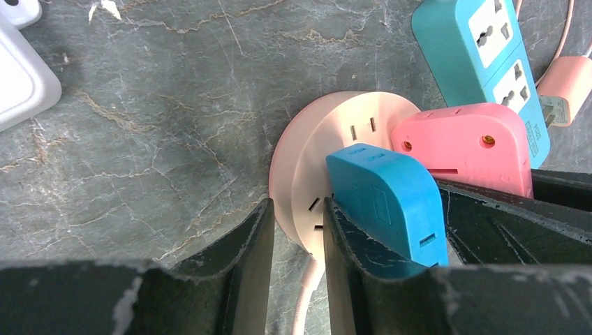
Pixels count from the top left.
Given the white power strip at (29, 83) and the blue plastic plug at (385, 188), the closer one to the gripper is the blue plastic plug.
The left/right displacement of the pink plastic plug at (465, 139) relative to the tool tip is 7.2 centimetres right.
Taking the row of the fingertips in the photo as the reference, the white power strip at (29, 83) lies above it.
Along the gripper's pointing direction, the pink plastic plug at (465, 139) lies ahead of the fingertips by 1.0 centimetres.
